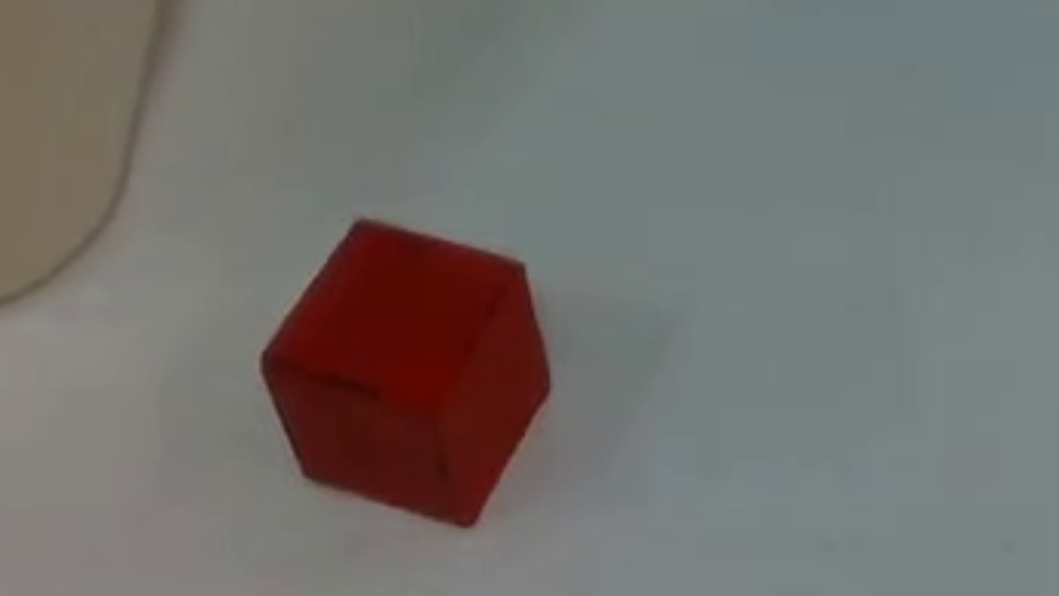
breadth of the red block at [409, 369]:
6.6 centimeters
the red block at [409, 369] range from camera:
42.8 centimeters
